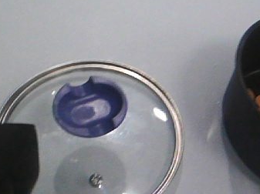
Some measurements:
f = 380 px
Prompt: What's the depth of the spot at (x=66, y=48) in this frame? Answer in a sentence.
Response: The depth is 42.7 cm.

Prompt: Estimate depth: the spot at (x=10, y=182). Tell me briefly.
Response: 8.8 cm, roughly.

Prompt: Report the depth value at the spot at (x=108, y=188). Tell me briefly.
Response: 33.9 cm, roughly.

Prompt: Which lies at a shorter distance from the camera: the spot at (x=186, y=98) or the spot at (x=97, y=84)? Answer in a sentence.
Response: I'd say the spot at (x=97, y=84).

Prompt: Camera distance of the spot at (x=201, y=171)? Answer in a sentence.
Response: The spot at (x=201, y=171) sits about 35.2 cm away.

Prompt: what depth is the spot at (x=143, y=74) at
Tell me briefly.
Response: Depth: 40.4 cm.

